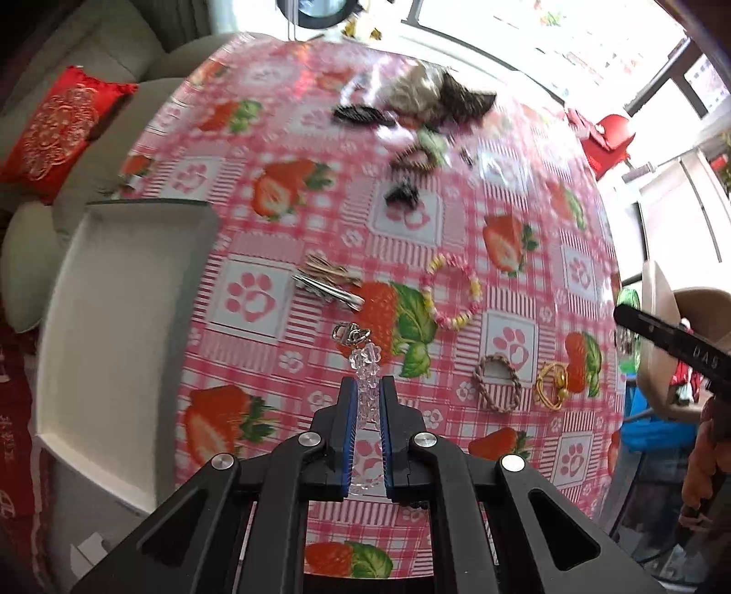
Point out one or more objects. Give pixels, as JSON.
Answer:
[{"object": "red cushion", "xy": [64, 133]}, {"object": "white tray", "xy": [119, 320]}, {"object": "clear crystal bead strand", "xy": [366, 361]}, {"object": "metal clasp", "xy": [350, 332]}, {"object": "pastel bead bracelet", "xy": [452, 293]}, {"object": "braided brown bracelet", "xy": [497, 383]}]

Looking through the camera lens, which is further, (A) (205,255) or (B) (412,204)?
(B) (412,204)

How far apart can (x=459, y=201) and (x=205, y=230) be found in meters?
0.268

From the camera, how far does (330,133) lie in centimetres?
29.4

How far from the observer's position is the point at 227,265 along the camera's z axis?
23.8 cm

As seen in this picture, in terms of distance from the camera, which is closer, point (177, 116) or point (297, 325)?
point (297, 325)

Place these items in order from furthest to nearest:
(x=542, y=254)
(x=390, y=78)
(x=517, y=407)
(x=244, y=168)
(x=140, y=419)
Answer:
(x=390, y=78), (x=542, y=254), (x=244, y=168), (x=517, y=407), (x=140, y=419)

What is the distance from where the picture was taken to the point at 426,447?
7.4 centimetres

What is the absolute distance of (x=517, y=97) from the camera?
0.411 metres

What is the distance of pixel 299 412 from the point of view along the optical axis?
0.218m

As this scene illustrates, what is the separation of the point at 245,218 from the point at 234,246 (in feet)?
0.107

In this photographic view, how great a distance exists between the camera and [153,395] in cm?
19.3

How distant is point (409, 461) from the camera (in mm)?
74

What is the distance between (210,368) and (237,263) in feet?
0.323

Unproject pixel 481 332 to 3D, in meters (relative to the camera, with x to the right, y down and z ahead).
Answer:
(0.110, 0.020, 0.259)

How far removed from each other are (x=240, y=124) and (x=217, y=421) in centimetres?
35.2

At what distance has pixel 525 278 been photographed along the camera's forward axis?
0.283 meters

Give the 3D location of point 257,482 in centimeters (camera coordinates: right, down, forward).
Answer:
(-3.1, 4.8, 6.4)
